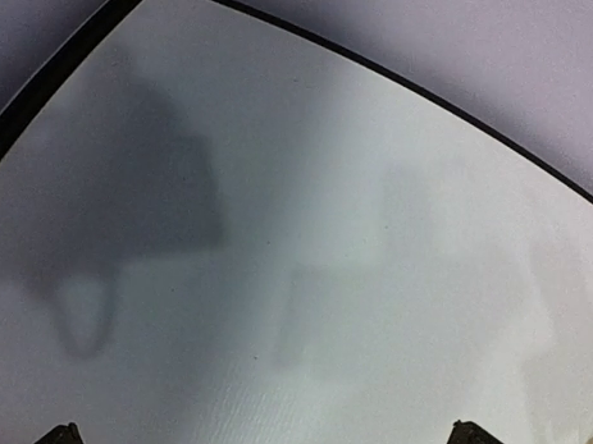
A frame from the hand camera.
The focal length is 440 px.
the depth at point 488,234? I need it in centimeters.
41.8 cm
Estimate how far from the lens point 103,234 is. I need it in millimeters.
306 mm
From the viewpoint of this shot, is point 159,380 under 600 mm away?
Yes
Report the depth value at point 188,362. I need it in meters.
0.287 m
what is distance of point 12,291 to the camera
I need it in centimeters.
26.7 cm
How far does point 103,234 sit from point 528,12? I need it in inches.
17.9 in
